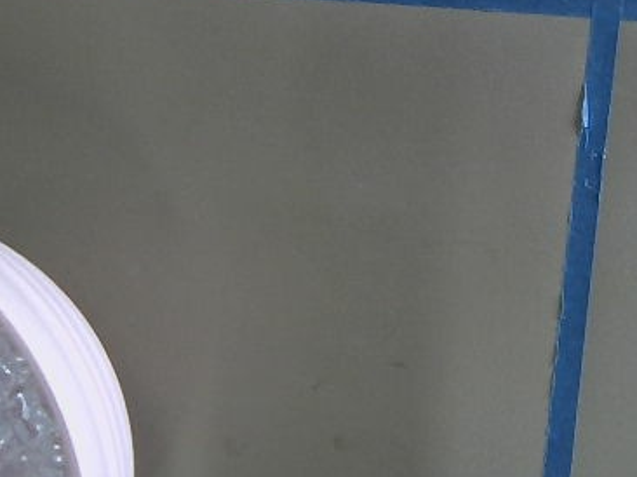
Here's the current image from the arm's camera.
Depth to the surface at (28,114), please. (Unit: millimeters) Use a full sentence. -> Measured from the camera, the surface at (28,114) is 327 mm away.
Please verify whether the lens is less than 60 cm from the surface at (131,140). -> yes
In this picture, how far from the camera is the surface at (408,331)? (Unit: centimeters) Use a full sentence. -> The surface at (408,331) appears at a camera distance of 30.5 cm.
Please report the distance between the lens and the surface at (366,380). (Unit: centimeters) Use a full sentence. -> In camera coordinates, the surface at (366,380) has a depth of 31.0 cm.
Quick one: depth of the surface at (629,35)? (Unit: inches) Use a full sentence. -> In this image, the depth of the surface at (629,35) is roughly 10.9 in.
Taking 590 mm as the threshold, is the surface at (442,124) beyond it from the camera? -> no
